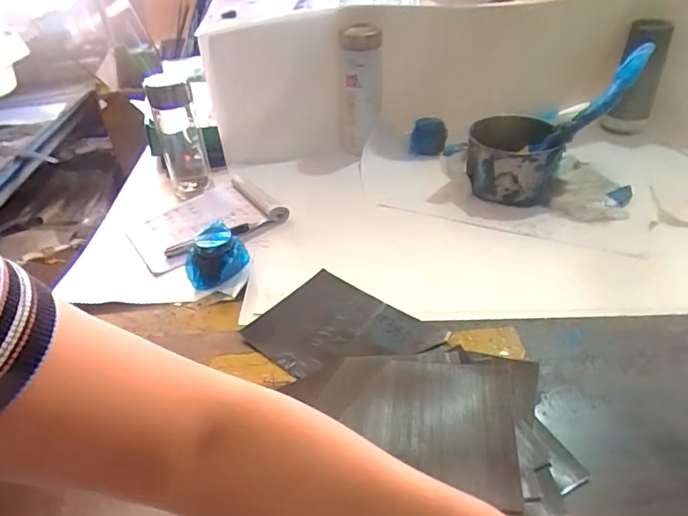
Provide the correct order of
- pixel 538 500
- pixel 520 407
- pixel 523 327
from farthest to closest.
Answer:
pixel 523 327
pixel 520 407
pixel 538 500

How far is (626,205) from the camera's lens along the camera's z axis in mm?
723

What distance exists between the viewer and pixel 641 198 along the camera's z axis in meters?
0.732

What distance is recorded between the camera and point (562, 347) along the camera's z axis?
531 mm

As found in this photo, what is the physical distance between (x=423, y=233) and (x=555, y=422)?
14.41 inches

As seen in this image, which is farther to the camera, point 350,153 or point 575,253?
point 350,153

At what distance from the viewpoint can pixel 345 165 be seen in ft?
3.188

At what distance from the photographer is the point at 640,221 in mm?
700

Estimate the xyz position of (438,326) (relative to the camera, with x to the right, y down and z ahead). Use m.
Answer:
(0.109, 0.079, 0.574)

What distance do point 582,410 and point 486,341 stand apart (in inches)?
4.49

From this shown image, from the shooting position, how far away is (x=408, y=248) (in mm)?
776

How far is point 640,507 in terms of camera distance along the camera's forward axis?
409 mm

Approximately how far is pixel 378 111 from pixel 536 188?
1.121 feet

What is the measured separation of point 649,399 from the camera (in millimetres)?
476

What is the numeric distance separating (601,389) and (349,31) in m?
0.646

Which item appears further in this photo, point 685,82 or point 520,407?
point 685,82

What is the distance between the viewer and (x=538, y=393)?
0.485 m

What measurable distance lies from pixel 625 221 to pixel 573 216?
0.239ft

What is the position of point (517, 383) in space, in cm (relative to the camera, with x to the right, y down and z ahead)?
(17.3, 12.5, 49.4)

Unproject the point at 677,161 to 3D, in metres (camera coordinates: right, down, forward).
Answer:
(0.540, -0.157, 0.808)

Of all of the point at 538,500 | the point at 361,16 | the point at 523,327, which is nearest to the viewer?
the point at 538,500

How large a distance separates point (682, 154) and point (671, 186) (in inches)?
5.25

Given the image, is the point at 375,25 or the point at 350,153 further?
the point at 350,153
